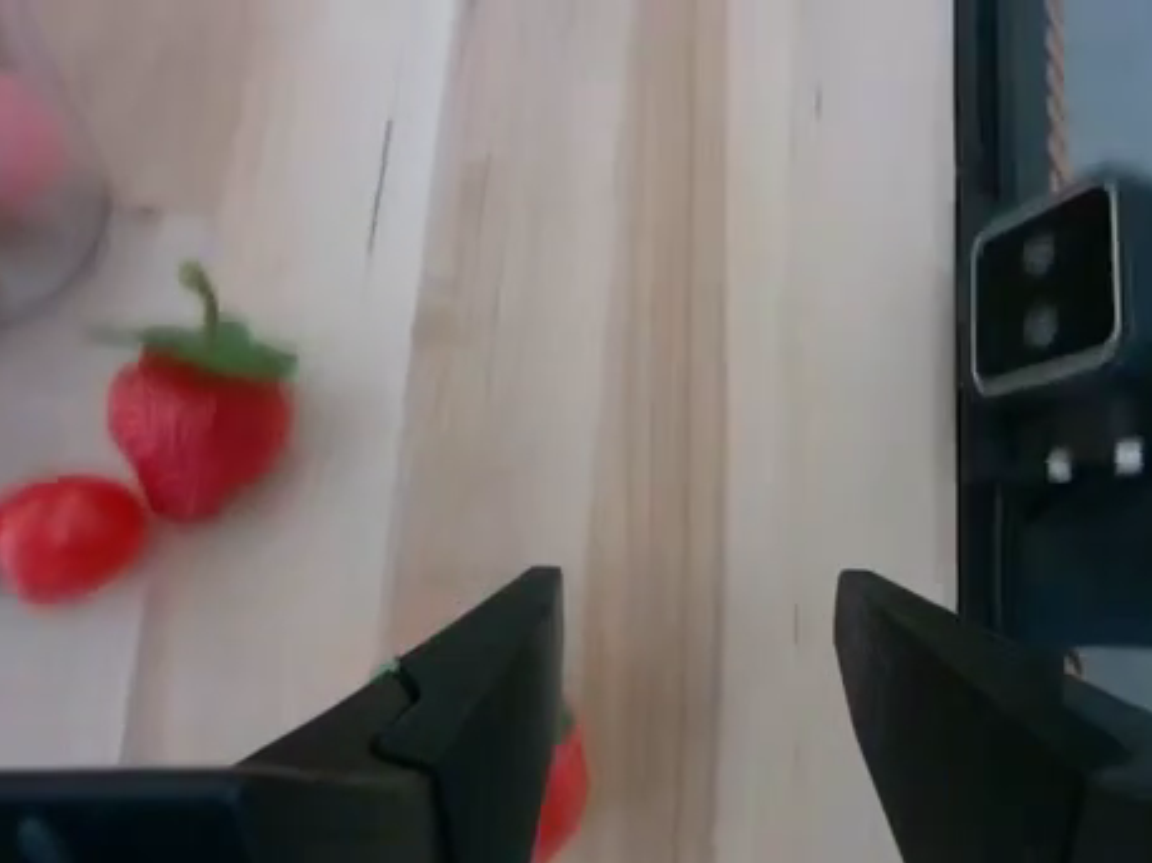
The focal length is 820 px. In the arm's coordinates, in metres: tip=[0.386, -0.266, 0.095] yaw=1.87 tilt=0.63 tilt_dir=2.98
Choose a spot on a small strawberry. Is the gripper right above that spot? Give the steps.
Small strawberry: pixel (197, 418)
Going straight down, the gripper lands at: (568, 616)
Gap right in the picture ≈ -0.074 m
Gap up in the picture ≈ 0.034 m
Picture right, in the arm's axes = (cos(yaw), sin(yaw)) = (cos(1.87), sin(1.87)) = (-0.295, 0.956)
Picture up, in the arm's axes = (-sin(yaw), cos(yaw)) = (-0.956, -0.295)
Move = gap right × picture right + gap up × picture up = -0.074 × (-0.295, 0.956) + 0.034 × (-0.956, -0.295) = (-0.011, -0.081) m
New position = tip + move = (0.386, -0.266) + (-0.011, -0.081) = (0.375, -0.347) m
Distance to move = √((-0.011)² + (-0.081)²) = 0.082 m
Lined up (within 0.02 m)? 0.082 ≥ 0.02, so no
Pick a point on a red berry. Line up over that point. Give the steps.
Red berry: pixel (64, 534)
Going straight down, the gripper lands at: (568, 616)
Gap right in the picture ≈ -0.096 m
Gap up in the picture ≈ 0.014 m
Picture right, in the arm's axes = (cos(yaw), sin(yaw)) = (cos(1.87), sin(1.87)) = (-0.295, 0.956)
Picture up, in the arm's axes = (-sin(yaw), cos(yaw)) = (-0.956, -0.295)
Move = gap right × picture right + gap up × picture up = -0.096 × (-0.295, 0.956) + 0.014 × (-0.956, -0.295) = (0.015, -0.096) m
New position = tip + move = (0.386, -0.266) + (0.015, -0.096) = (0.401, -0.362) m
Distance to move = √(0.015² + (-0.096)²) = 0.097 m
Lined up before the move (within 0.02 m)? 0.097 ≥ 0.02, so no
